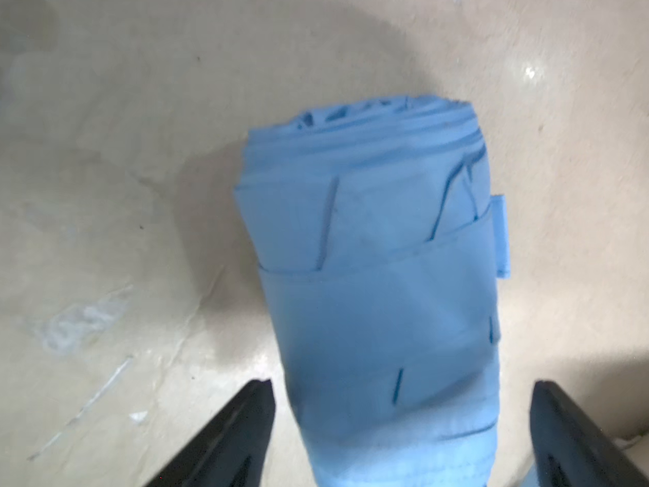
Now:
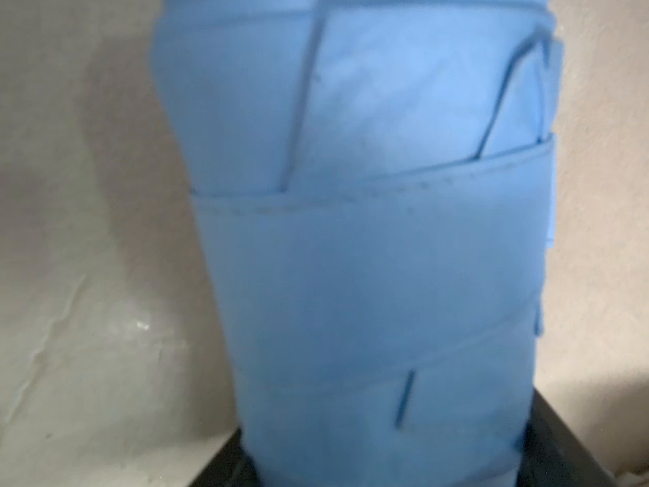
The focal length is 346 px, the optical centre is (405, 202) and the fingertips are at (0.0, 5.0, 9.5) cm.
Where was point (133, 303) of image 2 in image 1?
[249, 289]
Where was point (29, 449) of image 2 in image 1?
[180, 387]
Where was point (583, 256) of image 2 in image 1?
[571, 256]
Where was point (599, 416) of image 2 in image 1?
[592, 388]
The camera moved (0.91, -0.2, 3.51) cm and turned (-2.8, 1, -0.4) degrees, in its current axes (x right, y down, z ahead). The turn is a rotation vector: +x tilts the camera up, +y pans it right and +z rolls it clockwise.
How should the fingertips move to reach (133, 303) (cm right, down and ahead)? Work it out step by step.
Same point in image 1: (249, 289)
Lens distortion: small
Without the rotation = (249, 289) rotated by (2.8, -1, 0.4) degrees = (243, 271)
Disparity in x = 243 - 133 = 110 px
Pixels from centre = 243 - 405 = -162 px
Depth = (focal length * move right - pixels from centre * move ahead) / disparity = (346 * 0.91 - (-162) * 3.51) / 110 = (314.86 - (-568.62)) / 110 = 883.48 / 110 = 8.0 cm
Right of the camera = (x - centre x) * depth / focal length = (133 - 405) * 8.0 / 346 = -6.3 cm
Down from the camera = (y - centre y) * depth / focal length = (303 - 202) * 8.0 / 346 = 2.3 cm
Offset = (right, down, depth) - fingertips = (-6.3, 2.3, 8.0) - (0.0, 5.0, 9.5) = (-6.3, -2.7, -1.5) cm
Between the fingers? no
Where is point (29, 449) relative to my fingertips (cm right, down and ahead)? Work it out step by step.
Same point in image 1: (180, 387)
Lens distortion: small
Without the rotation = (180, 387) rotated by (2.8, -1, 0.4) degrees = (176, 366)
Disparity in x = 176 - 29 = 147 px
Pixels from centre = 176 - 405 = -229 px
Depth = (focal length * move right - pixels from centre * move ahead) / disparity = (346 * 0.91 - (-229) * 3.51) / 147 = (314.86 - (-803.79)) / 147 = 1118.65 / 147 = 7.6 cm
Right of the camera: about -8.3 cm
Down from the camera: about 5.2 cm
Offset = (right, down, depth) - fingertips = (-8.3, 5.2, 7.6) - (0.0, 5.0, 9.5) = (-8.3, 0.2, -1.9) cm
Between the fingers? no
